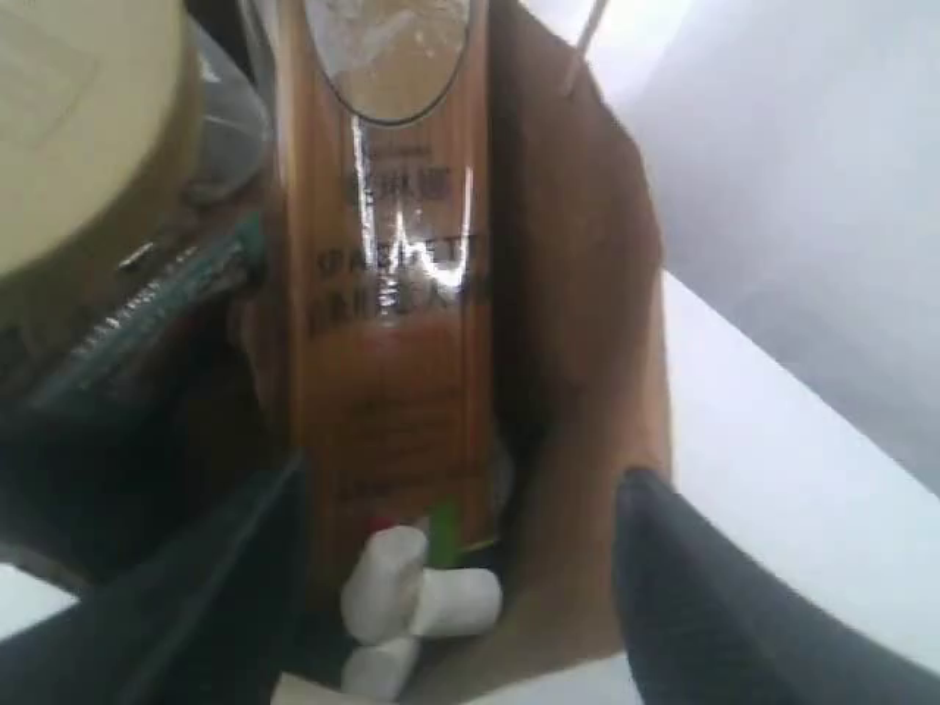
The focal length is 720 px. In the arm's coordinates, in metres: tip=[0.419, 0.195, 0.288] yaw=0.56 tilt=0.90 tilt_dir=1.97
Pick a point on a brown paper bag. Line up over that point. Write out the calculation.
Brown paper bag: pixel (580, 367)
Going straight down, the gripper lands at: (374, 623)
Gap right in the image: about 0.059 m
Gap up in the image: about 0.076 m
Image right, in the arm's axes = (cos(yaw), sin(yaw)) = (cos(0.56), sin(0.56)) = (0.847, 0.531)
Image up, in the arm's axes = (-sin(yaw), cos(yaw)) = (-0.531, 0.847)
Move = gap right * image right + gap up * image up = 0.059 * (0.847, 0.531) + 0.076 * (-0.531, 0.847) = (0.010, 0.096) m
Goal = tip + move = (0.419, 0.195) + (0.010, 0.096) = (0.429, 0.291) m
Length of the move = sqrt(0.010^2 + 0.096^2) = 0.097 m
Lined up before moving (within 0.02 m)? 0.097 >= 0.02, so no
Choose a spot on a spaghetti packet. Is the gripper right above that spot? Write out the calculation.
Spaghetti packet: pixel (389, 294)
Going straight down, the gripper lands at: (374, 623)
Gap right in the image: about -0.008 m (measured in the arm's xy plane; from this camera angle, the point appears right of the landing spot)
Gap up in the image: about 0.089 m
Image right, in the arm's axes = (cos(yaw), sin(yaw)) = (cos(0.56), sin(0.56)) = (0.847, 0.531)
Image up, in the arm's axes = (-sin(yaw), cos(yaw)) = (-0.531, 0.847)
Move = gap right * image right + gap up * image up = -0.008 * (0.847, 0.531) + 0.089 * (-0.531, 0.847) = (-0.054, 0.071) m
Goal = tip + move = (0.419, 0.195) + (-0.054, 0.071) = (0.365, 0.266) m
Length of the move = sqrt((-0.054)^2 + 0.071^2) = 0.089 m
Lined up (within 0.02 m)? 0.089 >= 0.02, so no
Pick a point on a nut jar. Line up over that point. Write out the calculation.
Nut jar: pixel (74, 132)
Going straight down, the gripper lands at: (374, 623)
Gap right in the image: about -0.072 m
Gap up in the image: about 0.058 m
Image right, in the arm's axes = (cos(yaw), sin(yaw)) = (cos(0.56), sin(0.56)) = (0.847, 0.531)
Image up, in the arm's axes = (-sin(yaw), cos(yaw)) = (-0.531, 0.847)
Move = gap right * image right + gap up * image up = -0.072 * (0.847, 0.531) + 0.058 * (-0.531, 0.847) = (-0.092, 0.011) m
Goal = tip + move = (0.419, 0.195) + (-0.092, 0.011) = (0.327, 0.206) m
Length of the move = sqrt((-0.092)^2 + 0.011^2) = 0.093 m
Lined up before moving (within 0.02 m)? 0.093 >= 0.02, so no
